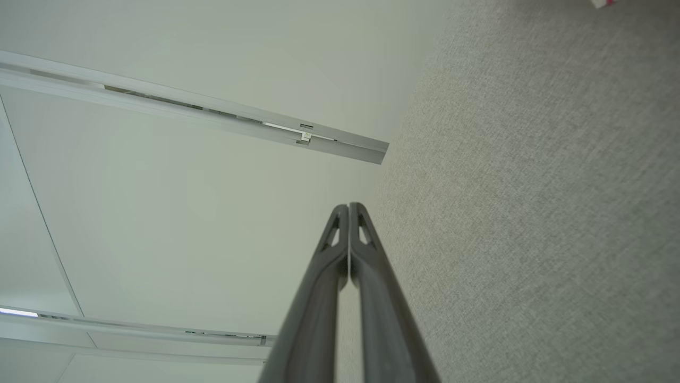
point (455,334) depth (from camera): 18.8 centimeters
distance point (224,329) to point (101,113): 101.5 centimeters
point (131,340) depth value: 114.3 centimeters
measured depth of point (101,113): 66.0 centimeters
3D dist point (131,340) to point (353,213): 156.3 centimeters
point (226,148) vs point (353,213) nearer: point (353,213)
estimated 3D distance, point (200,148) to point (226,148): 7.3 centimeters
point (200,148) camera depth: 73.6 centimeters
